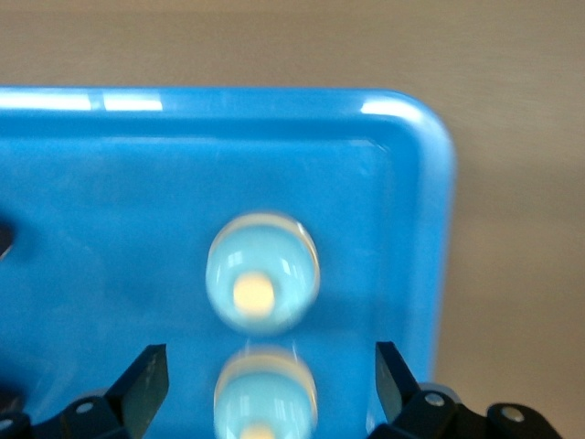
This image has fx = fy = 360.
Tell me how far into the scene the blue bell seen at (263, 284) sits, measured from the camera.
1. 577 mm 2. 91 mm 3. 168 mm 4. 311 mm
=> 3.
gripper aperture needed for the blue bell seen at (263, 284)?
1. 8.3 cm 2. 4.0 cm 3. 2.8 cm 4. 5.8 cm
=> 4.
